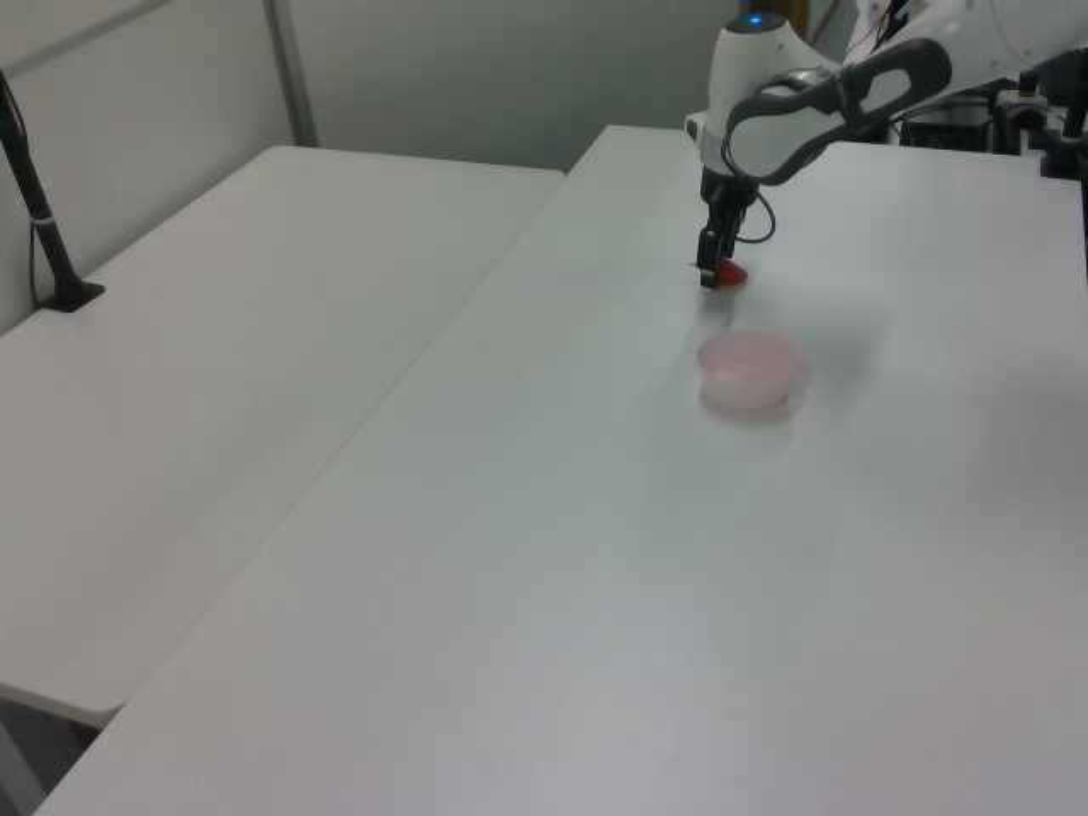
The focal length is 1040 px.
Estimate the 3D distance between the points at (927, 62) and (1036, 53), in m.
0.095
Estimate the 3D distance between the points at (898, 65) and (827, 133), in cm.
10.0
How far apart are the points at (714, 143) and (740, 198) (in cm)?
8.3
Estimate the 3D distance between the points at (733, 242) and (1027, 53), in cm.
51.7
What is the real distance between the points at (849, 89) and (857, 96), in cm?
1.1
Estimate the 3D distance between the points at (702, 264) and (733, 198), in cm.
9.6
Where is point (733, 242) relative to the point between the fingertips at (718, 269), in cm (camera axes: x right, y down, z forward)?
2.2, -3.8, 0.4
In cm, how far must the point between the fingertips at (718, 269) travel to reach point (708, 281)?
4.8
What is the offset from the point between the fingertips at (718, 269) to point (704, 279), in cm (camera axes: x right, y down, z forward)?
-2.5, 1.9, -4.0
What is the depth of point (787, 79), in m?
1.160
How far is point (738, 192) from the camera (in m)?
1.306
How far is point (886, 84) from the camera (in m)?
1.025
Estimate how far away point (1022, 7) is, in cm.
94.2
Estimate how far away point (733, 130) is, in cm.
114.4
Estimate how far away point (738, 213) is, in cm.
137.3
